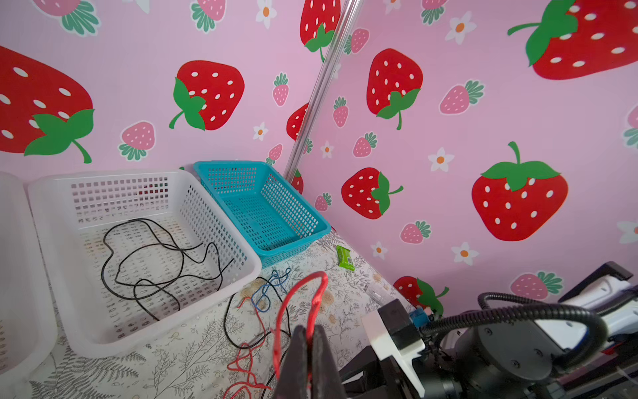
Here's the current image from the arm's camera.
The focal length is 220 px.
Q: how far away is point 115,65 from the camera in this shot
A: About 40.3 cm.
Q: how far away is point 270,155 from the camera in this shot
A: About 84.2 cm.
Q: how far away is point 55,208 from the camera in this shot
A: About 38.0 cm.
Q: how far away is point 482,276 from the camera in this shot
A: About 60.1 cm.
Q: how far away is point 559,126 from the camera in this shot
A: About 46.8 cm.
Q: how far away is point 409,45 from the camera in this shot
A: About 61.3 cm.
